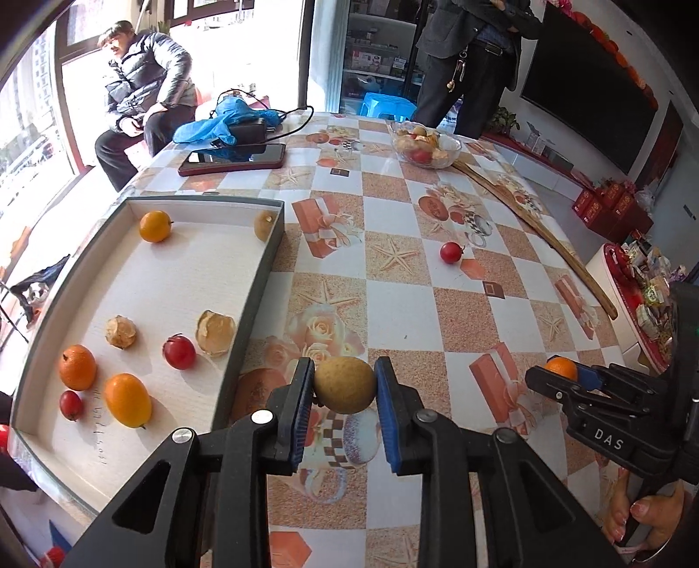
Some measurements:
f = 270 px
1. Guess how far the white tray at pixel x=175, y=280 is from the lens. In cm, please. Reply in plain English.
The photo places the white tray at pixel x=175, y=280 at a depth of 20.9 cm.
2. Guess how far the spot at pixel x=553, y=179 is from the lens. In cm, please. Reply in plain English.
The photo places the spot at pixel x=553, y=179 at a depth of 155.1 cm.
3. Guess how far the spot at pixel x=503, y=434 is from the lens. In cm, please. Reply in plain English.
The photo places the spot at pixel x=503, y=434 at a depth of 6.5 cm.
4. Guess how far the spot at pixel x=509, y=242 is from the lens. In cm, please. Reply in plain English.
The photo places the spot at pixel x=509, y=242 at a depth of 30.9 cm.
5. Guess how far the tan round fruit at pixel x=344, y=383 is from the lens. In cm, please. Reply in plain English.
The photo places the tan round fruit at pixel x=344, y=383 at a depth of 10.6 cm.
6. Guess how far the phone at pixel x=232, y=158 is from the lens. In cm, please. Reply in plain English.
The photo places the phone at pixel x=232, y=158 at a depth of 33.3 cm.
7. Distance between the tan round fruit at pixel x=344, y=383 and the phone at pixel x=232, y=158 please
In cm, please. Reply in plain English.
Measured point to point, the tan round fruit at pixel x=344, y=383 and the phone at pixel x=232, y=158 are 36.8 cm apart.
8. Camera-to-spot at pixel x=405, y=127 range in cm? Reply in plain English.
The z-distance from the camera to the spot at pixel x=405, y=127 is 39.6 cm.
